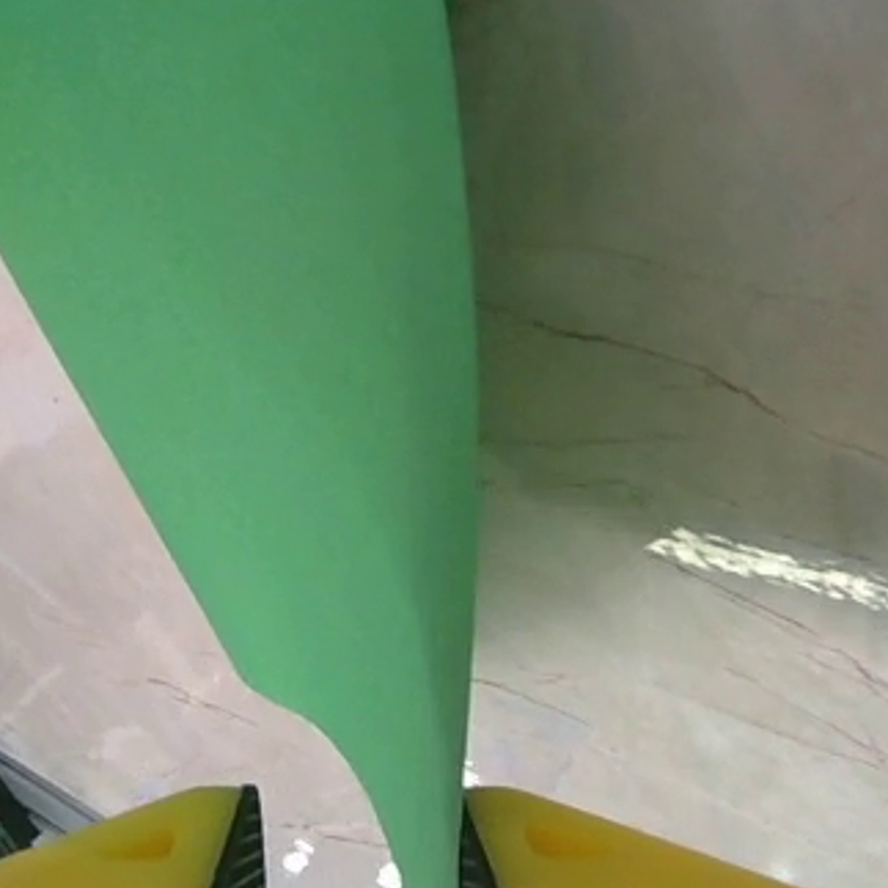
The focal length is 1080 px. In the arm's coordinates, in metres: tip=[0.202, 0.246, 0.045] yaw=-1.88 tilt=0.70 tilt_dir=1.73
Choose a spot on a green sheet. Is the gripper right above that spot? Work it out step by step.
Green sheet: at (191, 111)
Spot straight below the gripper: (564, 562)
Error right in the picture ≈ -0.044 m
Error up in the picture ≈ 0.040 m
Picture right, in the arm's axes = (cos(yaw), sin(yaw)) = (cos(-1.88), sin(-1.88)) = (-0.304, -0.953)
Picture up, in the arm's axes = (-sin(yaw), cos(yaw)) = (0.953, -0.304)
Move = error right × picture right + error up × picture up = -0.044 × (-0.304, -0.953) + 0.040 × (0.953, -0.304) = (0.051, 0.030) m
Target = tip + move = (0.202, 0.246) + (0.051, 0.030) = (0.253, 0.276) m
Distance to move = √(0.051² + 0.030²) = 0.059 m
Lined up (within 0.02 m)? 0.059 ≥ 0.02, so no
